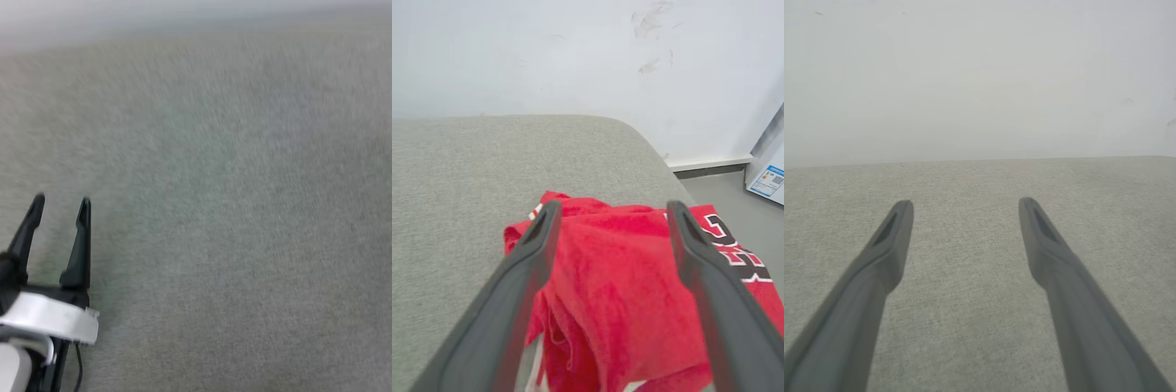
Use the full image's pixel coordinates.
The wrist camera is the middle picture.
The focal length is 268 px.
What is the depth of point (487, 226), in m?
0.235
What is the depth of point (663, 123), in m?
0.702
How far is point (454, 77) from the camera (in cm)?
46.0
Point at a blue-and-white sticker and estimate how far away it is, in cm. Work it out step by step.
Location: (770, 181)
Edge pixels: (757, 193), (780, 169)
Apparent size = sqrt((780 - 757)^2 + (193 - 169)^2) = 33 px
True size: about 11.3 cm
Depth = focal length * true size / apparent size = 268 * 11.3 / 33 = 91.8 cm
